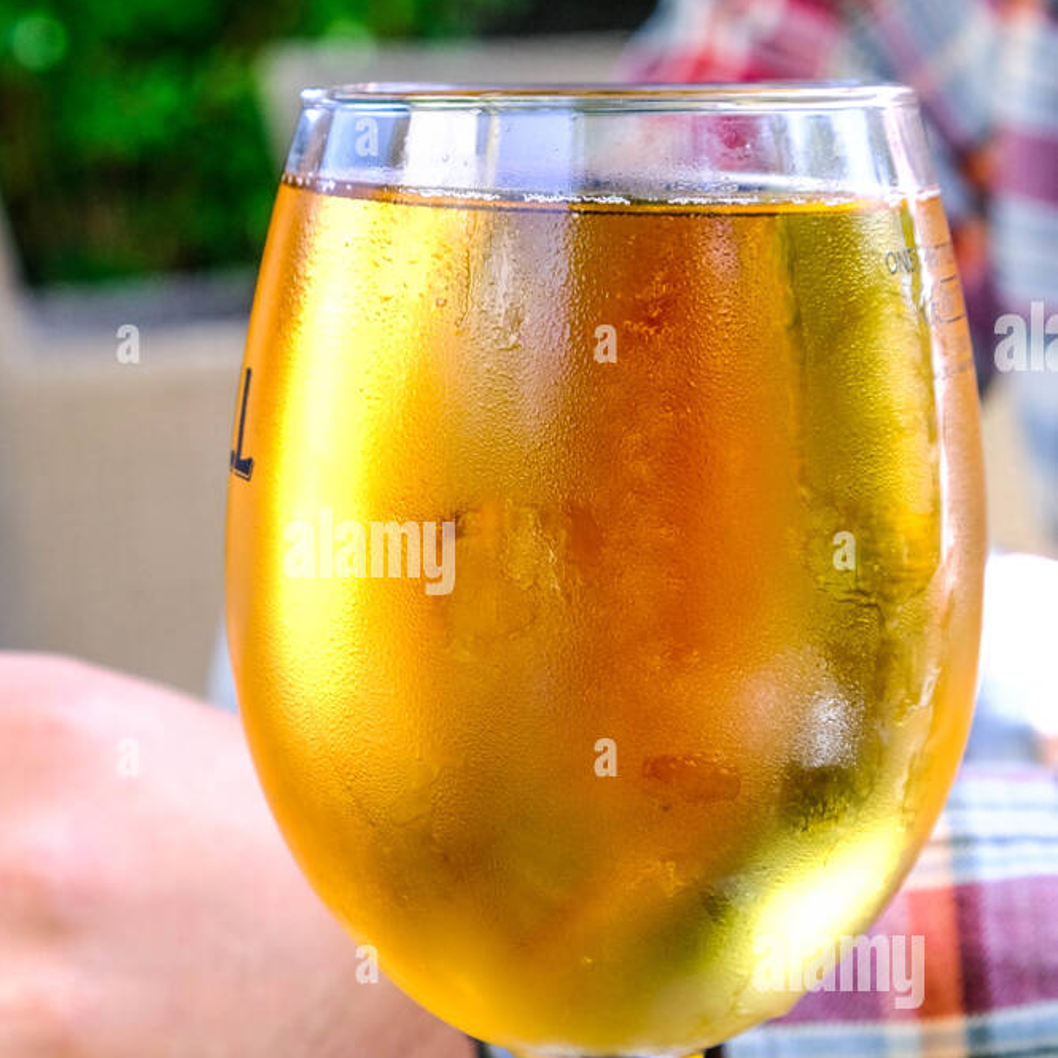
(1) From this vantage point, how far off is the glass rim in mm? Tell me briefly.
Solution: Roughly 395 millimetres from the viewpoint.
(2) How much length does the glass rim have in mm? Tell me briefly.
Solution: Roughly 67 millimetres.
